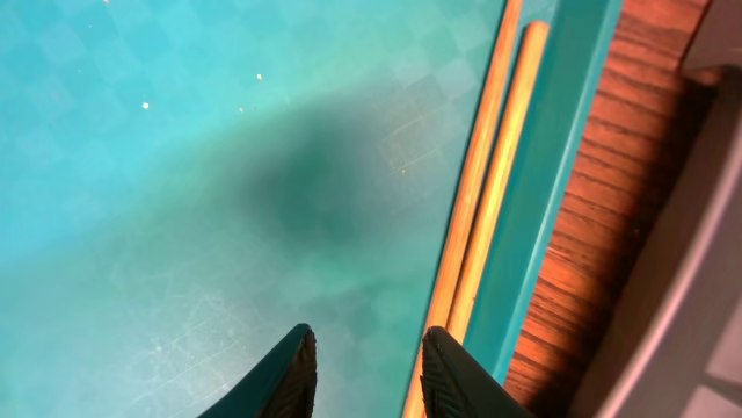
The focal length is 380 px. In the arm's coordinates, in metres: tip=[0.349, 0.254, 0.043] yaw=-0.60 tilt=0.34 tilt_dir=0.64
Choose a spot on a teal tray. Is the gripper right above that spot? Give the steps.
Teal tray: at (223, 215)
Spot straight below the gripper: (352, 283)
Error right in the image ~ -0.047 m
Error up in the image ~ 0.027 m
Image right, in the arm's axes = (cos(yaw), sin(yaw)) = (cos(-0.60), sin(-0.60)) = (0.825, -0.565)
Image up, in the arm's axes = (-sin(yaw), cos(yaw)) = (0.565, 0.825)
Move = error right * image right + error up * image up = -0.047 * (0.825, -0.565) + 0.027 * (0.565, 0.825) = (-0.024, 0.049) m
New position = tip + move = (0.349, 0.254) + (-0.024, 0.049) = (0.325, 0.303) m
Length of the move = sqrt((-0.024)**2 + 0.049**2) = 0.055 m
Lined up (within 0.02 m)? 0.055 >= 0.02, so no
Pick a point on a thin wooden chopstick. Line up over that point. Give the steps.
Thin wooden chopstick: at (480, 144)
Spot straight below the gripper: (352, 283)
Error right in the image ~ 0.048 m
Error up in the image ~ 0.054 m
Image right, in the arm's axes = (cos(yaw), sin(yaw)) = (cos(-0.60), sin(-0.60)) = (0.825, -0.565)
Image up, in the arm's axes = (-sin(yaw), cos(yaw)) = (0.565, 0.825)
Move = error right * image right + error up * image up = 0.048 * (0.825, -0.565) + 0.054 * (0.565, 0.825) = (0.070, 0.017) m
New position = tip + move = (0.349, 0.254) + (0.070, 0.017) = (0.419, 0.271) m
Length of the move = sqrt(0.070**2 + 0.017**2) = 0.072 m
Lined up to begin with (within 0.02 m)? 0.072 >= 0.02, so no
